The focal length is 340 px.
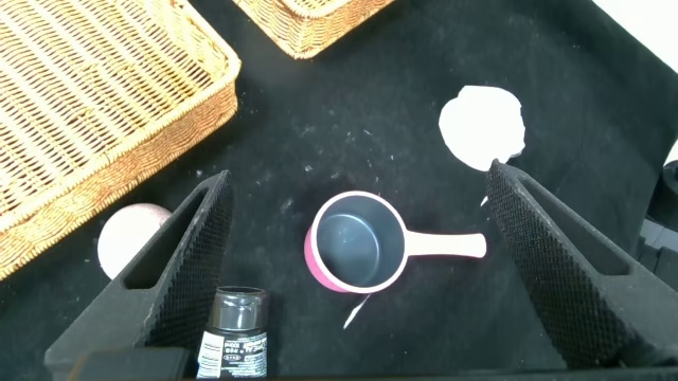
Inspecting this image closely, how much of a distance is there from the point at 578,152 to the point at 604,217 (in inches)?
3.67

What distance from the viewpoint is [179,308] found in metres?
0.076

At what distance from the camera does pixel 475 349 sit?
33.9 centimetres

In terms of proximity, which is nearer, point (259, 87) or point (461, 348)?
point (461, 348)

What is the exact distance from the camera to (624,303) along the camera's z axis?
2.76 inches

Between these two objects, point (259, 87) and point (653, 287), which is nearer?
point (653, 287)

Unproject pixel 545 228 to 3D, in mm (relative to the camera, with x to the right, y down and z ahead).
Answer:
(57, 10, 90)

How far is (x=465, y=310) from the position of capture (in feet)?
1.151

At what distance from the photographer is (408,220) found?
1.215 feet

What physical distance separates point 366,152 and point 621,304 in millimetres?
324

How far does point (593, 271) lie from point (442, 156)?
0.347 meters

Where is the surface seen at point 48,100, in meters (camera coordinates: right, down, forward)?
(-0.261, -0.082, 0.311)

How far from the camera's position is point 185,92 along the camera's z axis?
348mm

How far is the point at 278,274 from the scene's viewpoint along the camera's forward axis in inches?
12.49

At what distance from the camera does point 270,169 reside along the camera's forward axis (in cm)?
35.1

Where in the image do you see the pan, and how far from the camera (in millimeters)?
[355,241], 345 millimeters

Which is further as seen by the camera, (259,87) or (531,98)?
(531,98)

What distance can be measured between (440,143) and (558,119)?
20.8cm
